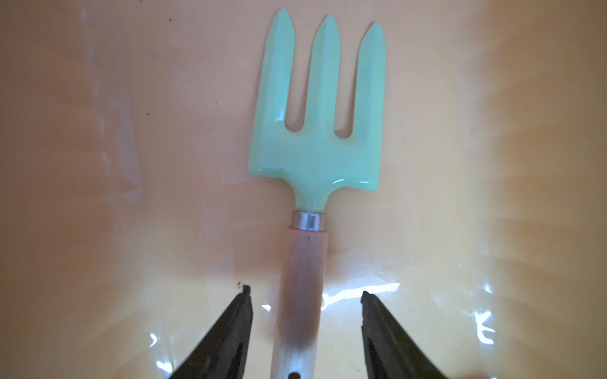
how far to strafe and how far to raise or lower to aim at the wooden handle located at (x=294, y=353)
Tell me briefly.
Answer: The move is 0.5 cm left and 1.9 cm down.
